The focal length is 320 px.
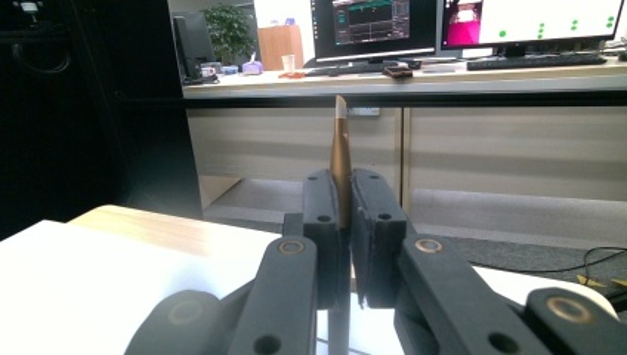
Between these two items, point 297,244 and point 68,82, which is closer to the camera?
point 297,244

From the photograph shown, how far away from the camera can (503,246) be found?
1468mm

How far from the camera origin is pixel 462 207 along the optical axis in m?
1.70

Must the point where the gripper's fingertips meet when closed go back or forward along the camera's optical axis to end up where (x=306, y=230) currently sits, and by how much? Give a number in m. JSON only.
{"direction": "back", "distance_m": 0.033}

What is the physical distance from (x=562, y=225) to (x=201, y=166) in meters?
1.89

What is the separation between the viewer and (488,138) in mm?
1270

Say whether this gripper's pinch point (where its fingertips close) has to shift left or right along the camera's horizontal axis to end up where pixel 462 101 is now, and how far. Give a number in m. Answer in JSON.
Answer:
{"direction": "right", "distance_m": 0.400}

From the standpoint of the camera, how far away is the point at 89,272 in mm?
409

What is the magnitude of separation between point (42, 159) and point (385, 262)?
1608 mm

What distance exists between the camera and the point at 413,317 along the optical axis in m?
0.07

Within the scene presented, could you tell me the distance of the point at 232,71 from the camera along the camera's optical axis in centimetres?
207.1

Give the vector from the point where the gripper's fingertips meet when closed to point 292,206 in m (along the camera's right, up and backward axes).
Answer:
(-0.133, -0.169, -1.791)

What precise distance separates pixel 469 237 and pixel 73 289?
5.154 feet

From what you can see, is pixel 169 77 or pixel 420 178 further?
pixel 420 178

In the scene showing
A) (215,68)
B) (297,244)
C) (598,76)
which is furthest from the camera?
(215,68)

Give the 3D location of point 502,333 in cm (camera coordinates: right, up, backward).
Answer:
(2.8, -2.4, -4.8)

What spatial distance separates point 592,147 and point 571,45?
1.516 feet

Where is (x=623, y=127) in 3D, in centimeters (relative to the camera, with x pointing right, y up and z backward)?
(106.7, 16.7, -109.9)

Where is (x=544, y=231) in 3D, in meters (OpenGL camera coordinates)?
(1.066, -0.253, -1.467)

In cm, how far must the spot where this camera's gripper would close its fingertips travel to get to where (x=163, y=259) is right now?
38.4

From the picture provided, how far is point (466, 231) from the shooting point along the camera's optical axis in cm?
154.5

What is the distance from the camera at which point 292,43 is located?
3.59 m

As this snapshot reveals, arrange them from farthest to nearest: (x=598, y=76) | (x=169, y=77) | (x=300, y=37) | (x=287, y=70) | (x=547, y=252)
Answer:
(x=300, y=37)
(x=287, y=70)
(x=547, y=252)
(x=169, y=77)
(x=598, y=76)

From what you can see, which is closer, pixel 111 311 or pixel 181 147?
pixel 111 311

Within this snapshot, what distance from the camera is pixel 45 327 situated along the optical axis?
33.1cm

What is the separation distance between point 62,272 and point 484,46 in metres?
1.62

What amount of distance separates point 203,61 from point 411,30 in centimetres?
133.1
